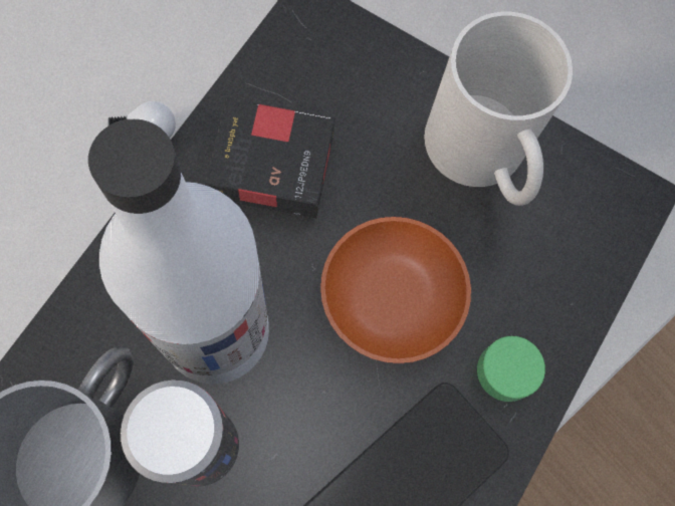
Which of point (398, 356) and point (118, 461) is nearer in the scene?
point (118, 461)

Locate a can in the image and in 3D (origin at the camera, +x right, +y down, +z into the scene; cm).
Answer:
(179,435), at (-8.2, 9.5, 41.4)

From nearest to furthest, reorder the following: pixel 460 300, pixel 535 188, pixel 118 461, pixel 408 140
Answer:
pixel 118 461
pixel 535 188
pixel 460 300
pixel 408 140

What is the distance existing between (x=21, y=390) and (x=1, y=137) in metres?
0.232

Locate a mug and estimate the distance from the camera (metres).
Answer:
(503, 82), 0.601 metres

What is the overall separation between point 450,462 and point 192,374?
0.604ft

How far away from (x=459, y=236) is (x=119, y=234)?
0.312 m

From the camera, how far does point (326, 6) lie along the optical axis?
650mm

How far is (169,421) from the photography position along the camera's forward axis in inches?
16.37

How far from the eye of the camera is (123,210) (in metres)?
0.290

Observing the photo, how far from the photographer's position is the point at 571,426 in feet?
3.853

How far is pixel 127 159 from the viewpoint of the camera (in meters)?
0.279

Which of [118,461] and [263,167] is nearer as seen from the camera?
[118,461]

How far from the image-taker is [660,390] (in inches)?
47.12

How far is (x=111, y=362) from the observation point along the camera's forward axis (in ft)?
1.577

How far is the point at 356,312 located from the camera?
0.570 metres

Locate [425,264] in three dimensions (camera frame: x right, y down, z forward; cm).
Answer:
(6.5, 0.8, 58.2)

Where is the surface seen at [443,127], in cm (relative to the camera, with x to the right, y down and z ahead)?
(7.5, -8.9, 56.0)

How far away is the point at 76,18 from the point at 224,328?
14.01 inches

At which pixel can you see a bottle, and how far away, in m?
[178, 256], 0.339 m
